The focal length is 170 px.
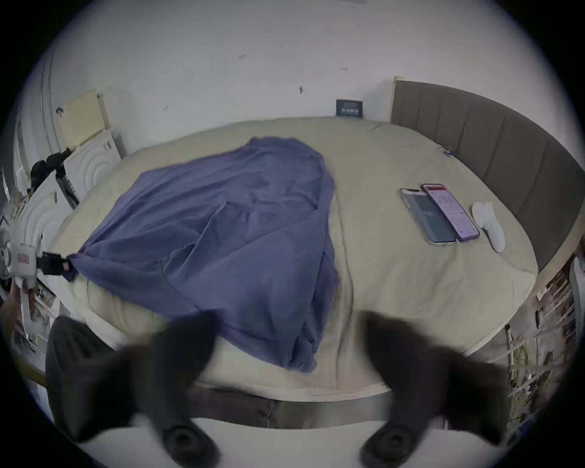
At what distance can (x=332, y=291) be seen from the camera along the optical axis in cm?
19.3

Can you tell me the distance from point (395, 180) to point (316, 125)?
1.570 ft

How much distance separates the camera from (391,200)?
29.0cm

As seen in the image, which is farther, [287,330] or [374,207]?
[374,207]

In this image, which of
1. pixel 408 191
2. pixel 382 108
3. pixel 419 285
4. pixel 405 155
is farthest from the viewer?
pixel 382 108

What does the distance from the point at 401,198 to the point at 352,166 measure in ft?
0.460

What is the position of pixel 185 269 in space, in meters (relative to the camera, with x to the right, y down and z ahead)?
(-0.153, 0.049, 0.213)

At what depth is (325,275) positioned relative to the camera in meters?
0.209

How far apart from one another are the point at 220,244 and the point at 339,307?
18.7 centimetres

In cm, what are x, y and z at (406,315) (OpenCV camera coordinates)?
(13.3, 9.5, 16.0)

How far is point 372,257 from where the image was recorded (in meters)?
0.217

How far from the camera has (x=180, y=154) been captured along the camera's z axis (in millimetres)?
551

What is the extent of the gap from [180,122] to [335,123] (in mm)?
1081

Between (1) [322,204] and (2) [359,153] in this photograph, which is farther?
(2) [359,153]

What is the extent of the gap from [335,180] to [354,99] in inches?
37.58

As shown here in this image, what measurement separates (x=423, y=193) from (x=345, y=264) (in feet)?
0.854

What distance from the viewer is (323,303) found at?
0.608 ft

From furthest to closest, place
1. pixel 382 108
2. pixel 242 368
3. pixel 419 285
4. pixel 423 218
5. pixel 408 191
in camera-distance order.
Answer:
pixel 382 108 → pixel 408 191 → pixel 423 218 → pixel 419 285 → pixel 242 368

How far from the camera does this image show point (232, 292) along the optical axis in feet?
0.625

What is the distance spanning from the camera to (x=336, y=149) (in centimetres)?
43.8

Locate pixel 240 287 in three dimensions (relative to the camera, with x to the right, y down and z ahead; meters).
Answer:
(-0.062, 0.063, 0.194)

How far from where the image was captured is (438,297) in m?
0.165

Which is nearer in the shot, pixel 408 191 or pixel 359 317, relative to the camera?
pixel 359 317
